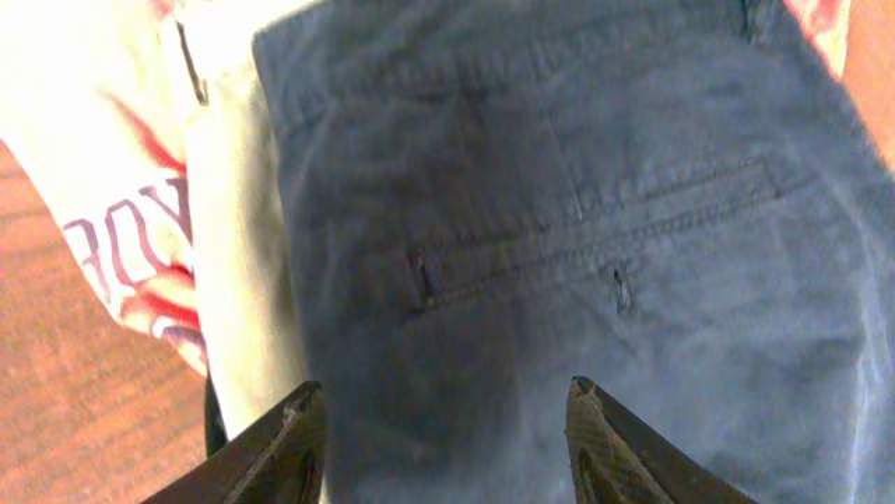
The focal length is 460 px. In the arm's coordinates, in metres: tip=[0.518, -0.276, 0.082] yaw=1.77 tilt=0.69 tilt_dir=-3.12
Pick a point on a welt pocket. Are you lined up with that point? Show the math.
Welt pocket: pixel (518, 261)
Where the gripper would land, going straight down: (421, 400)
Error right in the picture ≈ 0.031 m
Error up in the picture ≈ 0.045 m
Picture right, in the arm's axes = (cos(yaw), sin(yaw)) = (cos(1.77), sin(1.77)) = (-0.198, 0.980)
Picture up, in the arm's axes = (-sin(yaw), cos(yaw)) = (-0.980, -0.198)
Move = error right × picture right + error up × picture up = 0.031 × (-0.198, 0.980) + 0.045 × (-0.980, -0.198) = (-0.050, 0.021) m
Goal = tip + move = (0.518, -0.276) + (-0.050, 0.021) = (0.468, -0.255) m
Length of the move = √((-0.050)² + 0.021²) = 0.054 m
Lined up (within 0.02 m)? 0.054 ≥ 0.02, so no
